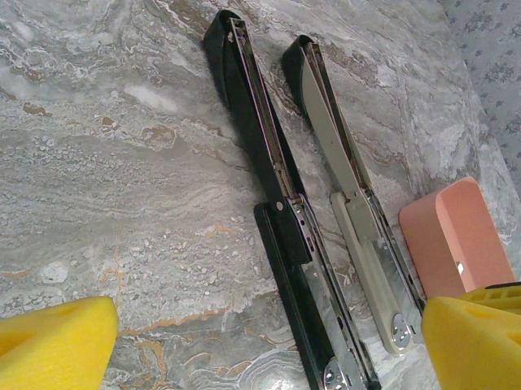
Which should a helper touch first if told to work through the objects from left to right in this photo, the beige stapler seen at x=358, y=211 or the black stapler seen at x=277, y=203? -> the black stapler
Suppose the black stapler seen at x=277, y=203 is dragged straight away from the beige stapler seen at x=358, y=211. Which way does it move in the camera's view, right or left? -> left
